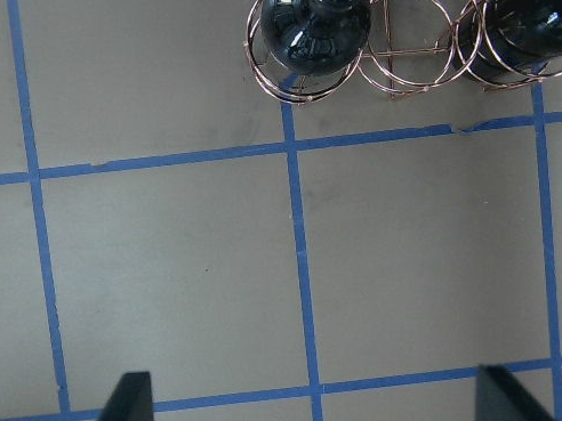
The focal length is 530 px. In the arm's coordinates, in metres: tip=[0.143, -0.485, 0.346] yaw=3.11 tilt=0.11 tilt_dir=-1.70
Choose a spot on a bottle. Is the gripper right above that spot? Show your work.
Bottle: pixel (310, 39)
Going straight down, the gripper lands at: (281, 244)
Offset right in the picture ≈ 0.015 m
Offset up in the picture ≈ 0.145 m
Picture right, in the arm's axes = (cos(yaw), sin(yaw)) = (cos(3.11), sin(3.11)) = (-1.000, 0.032)
Picture up, in the arm's axes = (-sin(yaw), cos(yaw)) = (-0.032, -1.000)
Move = offset right * picture right + offset up * picture up = 0.015 * (-1.000, 0.032) + 0.145 * (-0.032, -1.000) = (-0.020, -0.145) m
New position = tip + move = (0.143, -0.485) + (-0.020, -0.145) = (0.123, -0.630) m
Length of the move = sqrt((-0.020)^2 + (-0.145)^2) = 0.146 m
Lined up (within 0.02 m)? 0.146 >= 0.02, so no
